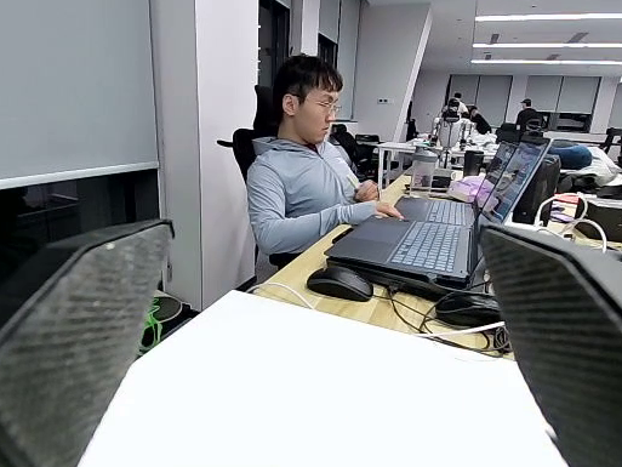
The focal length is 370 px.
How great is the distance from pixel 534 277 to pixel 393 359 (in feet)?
1.34

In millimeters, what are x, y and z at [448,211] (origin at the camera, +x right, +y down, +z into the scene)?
(411, -67, 1077)

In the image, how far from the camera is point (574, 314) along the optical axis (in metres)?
0.06

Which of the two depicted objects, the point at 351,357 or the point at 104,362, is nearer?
the point at 104,362

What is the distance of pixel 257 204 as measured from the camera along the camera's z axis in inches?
41.82

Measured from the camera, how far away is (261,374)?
1.382ft

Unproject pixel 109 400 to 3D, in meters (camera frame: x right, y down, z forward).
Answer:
(-0.039, 0.032, 0.074)

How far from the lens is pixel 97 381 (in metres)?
0.07

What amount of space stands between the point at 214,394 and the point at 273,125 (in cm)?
96.3

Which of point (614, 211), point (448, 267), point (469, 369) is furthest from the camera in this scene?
point (614, 211)

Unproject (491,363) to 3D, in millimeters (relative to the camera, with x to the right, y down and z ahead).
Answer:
(221, 158, 444)

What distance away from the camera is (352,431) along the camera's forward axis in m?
0.34

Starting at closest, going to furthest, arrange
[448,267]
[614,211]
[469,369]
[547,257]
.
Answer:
[547,257] → [469,369] → [448,267] → [614,211]

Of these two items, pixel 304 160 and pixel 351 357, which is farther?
pixel 304 160

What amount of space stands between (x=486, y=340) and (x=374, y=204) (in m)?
0.62

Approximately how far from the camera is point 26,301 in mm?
56

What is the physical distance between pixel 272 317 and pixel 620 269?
1.671 ft

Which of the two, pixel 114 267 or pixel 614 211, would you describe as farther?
pixel 614 211

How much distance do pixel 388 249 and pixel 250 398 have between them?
44.8cm

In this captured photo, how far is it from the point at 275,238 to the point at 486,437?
740 mm

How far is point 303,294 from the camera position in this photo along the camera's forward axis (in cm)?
62.8

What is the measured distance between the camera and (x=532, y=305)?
0.232 feet

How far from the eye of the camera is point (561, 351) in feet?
0.21
